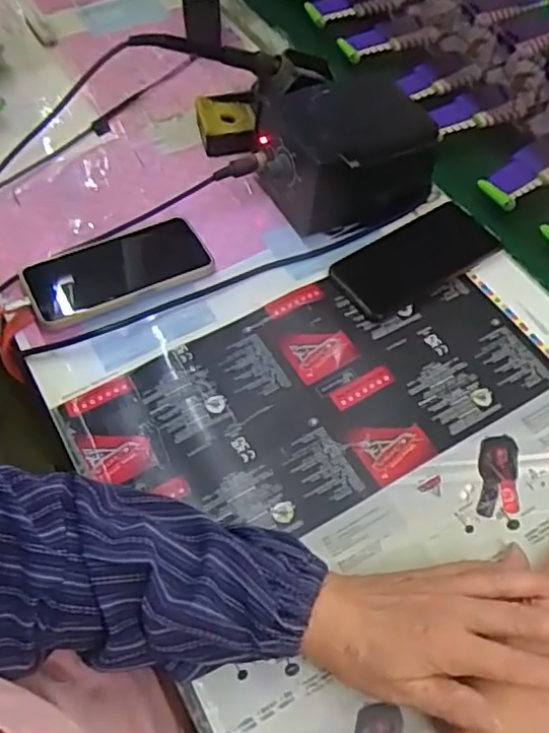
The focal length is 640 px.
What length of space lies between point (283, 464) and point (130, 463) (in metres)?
0.120

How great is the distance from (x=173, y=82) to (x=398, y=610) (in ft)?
2.052

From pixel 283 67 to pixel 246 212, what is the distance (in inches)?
6.03

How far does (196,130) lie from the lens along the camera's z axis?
69.8 cm

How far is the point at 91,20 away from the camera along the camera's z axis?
0.789 m

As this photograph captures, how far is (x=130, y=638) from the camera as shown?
0.391 m

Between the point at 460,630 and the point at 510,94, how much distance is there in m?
0.585

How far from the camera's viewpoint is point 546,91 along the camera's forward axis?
2.349 feet

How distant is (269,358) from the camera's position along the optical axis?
0.549 metres

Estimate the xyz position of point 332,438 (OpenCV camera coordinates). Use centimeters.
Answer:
(4.6, 5.7, 51.1)

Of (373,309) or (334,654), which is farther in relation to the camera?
(373,309)

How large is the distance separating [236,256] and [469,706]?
1.376 feet

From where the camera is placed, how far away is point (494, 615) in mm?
389

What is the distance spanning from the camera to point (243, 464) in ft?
1.629

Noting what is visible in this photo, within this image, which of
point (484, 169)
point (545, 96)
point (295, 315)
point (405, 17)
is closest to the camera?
point (295, 315)

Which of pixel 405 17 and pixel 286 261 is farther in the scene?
pixel 405 17

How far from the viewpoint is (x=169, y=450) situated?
0.506 metres

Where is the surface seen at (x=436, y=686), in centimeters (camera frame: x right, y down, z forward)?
(9.5, 18.8, 37.1)

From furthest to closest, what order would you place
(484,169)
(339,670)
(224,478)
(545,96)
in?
(545,96) → (484,169) → (224,478) → (339,670)

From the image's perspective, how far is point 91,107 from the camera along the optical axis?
2.301ft

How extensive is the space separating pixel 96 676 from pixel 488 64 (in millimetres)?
741

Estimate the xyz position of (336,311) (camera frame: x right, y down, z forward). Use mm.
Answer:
(55, -49, 573)

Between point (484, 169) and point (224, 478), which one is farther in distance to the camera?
point (484, 169)
